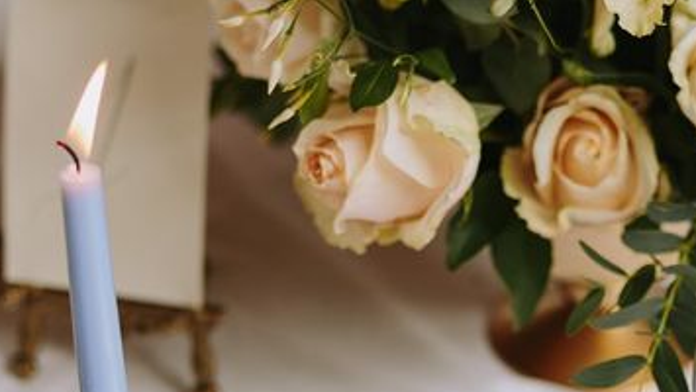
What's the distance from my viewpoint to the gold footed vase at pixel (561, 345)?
About 1.409 m
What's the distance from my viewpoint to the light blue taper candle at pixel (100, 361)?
About 1.084 m
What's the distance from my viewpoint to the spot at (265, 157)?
About 1.567 m
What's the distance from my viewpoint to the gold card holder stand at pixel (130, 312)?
About 1.386 m
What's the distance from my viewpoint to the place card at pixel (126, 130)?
About 1.386 m
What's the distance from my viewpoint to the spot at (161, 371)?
About 1.406 m
